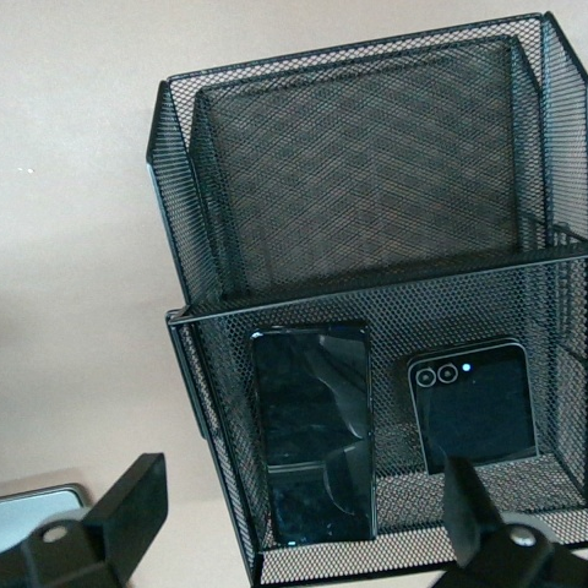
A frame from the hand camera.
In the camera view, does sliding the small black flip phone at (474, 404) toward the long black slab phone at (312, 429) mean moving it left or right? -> left
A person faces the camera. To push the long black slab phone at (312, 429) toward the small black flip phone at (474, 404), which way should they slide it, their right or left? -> left
